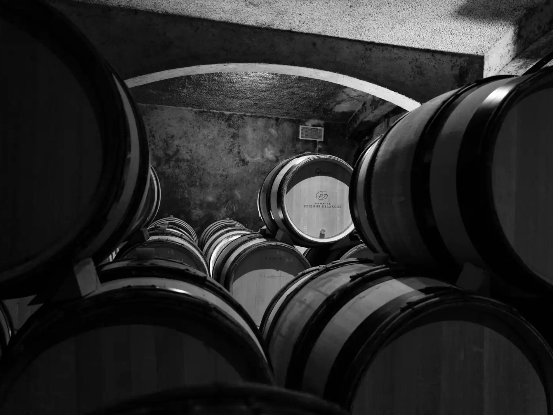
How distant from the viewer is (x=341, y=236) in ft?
12.7

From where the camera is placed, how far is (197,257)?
10.7 ft

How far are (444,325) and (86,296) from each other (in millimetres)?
983

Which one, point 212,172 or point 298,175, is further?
point 212,172

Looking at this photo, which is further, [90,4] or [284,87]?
[284,87]

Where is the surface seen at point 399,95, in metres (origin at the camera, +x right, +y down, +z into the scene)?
(1.50, -1.37, 4.74)

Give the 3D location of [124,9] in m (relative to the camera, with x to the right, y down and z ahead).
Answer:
(-1.58, -2.05, 3.96)

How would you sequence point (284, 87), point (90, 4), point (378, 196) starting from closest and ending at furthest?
point (378, 196) < point (90, 4) < point (284, 87)

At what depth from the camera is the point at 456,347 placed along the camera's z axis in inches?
45.5

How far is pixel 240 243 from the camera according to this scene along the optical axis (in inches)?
152

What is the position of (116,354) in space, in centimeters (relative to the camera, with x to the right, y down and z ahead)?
(-39, 35, 92)

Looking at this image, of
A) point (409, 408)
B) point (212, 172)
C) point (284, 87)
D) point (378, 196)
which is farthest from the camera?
point (212, 172)

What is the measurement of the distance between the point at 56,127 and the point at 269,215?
3250 millimetres

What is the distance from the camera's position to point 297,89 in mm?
8159

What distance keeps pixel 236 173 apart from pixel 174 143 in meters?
1.65

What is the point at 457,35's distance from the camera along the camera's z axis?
14.5ft

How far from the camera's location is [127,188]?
3.35 feet

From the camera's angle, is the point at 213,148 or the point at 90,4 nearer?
the point at 90,4

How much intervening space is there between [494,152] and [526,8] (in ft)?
12.8

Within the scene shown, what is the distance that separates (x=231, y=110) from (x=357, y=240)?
6.50 meters

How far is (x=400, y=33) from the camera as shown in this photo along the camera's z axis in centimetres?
444

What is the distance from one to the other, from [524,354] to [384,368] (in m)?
0.46

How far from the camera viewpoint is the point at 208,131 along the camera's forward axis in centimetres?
951
